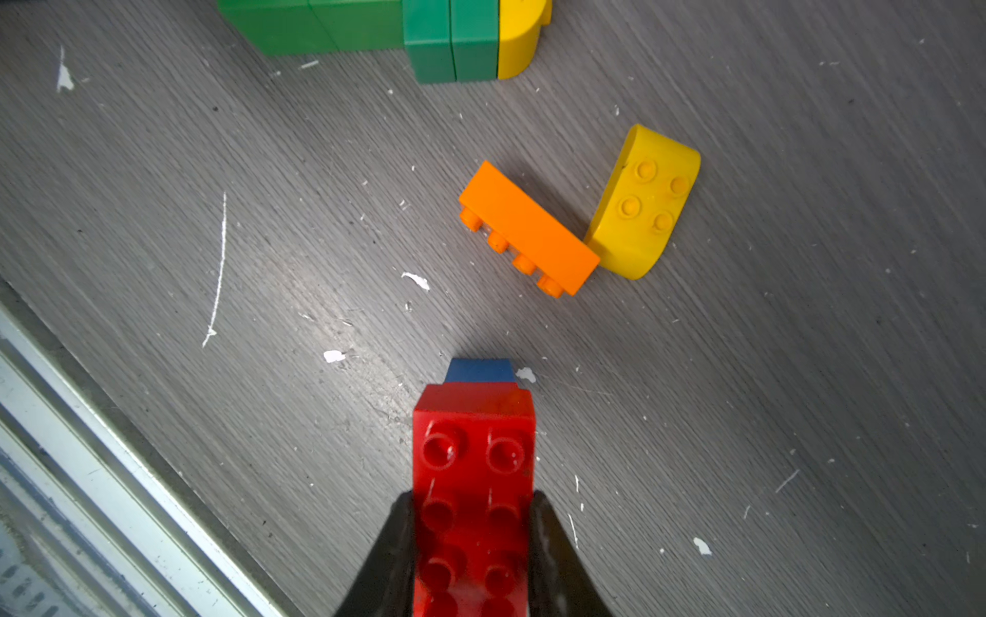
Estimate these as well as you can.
the orange brick at (549, 249) left/right of gripper ... right
wrist-cam vertical offset from the gripper's centerline to the orange brick at (549, 249) (millimeters; use signs: + is down) ... -45
